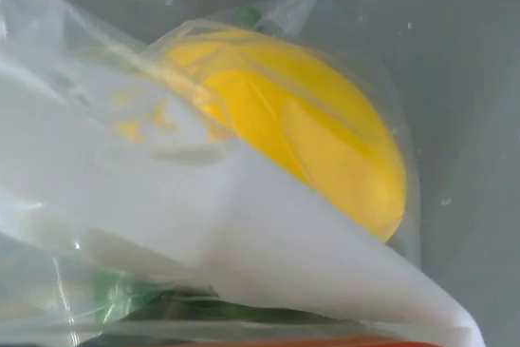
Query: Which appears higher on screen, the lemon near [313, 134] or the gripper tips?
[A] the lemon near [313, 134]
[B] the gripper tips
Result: A
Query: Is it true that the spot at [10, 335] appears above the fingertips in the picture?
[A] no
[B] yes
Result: A
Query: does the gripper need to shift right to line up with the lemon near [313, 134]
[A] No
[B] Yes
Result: B
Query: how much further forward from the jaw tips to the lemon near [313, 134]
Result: 14 millimeters
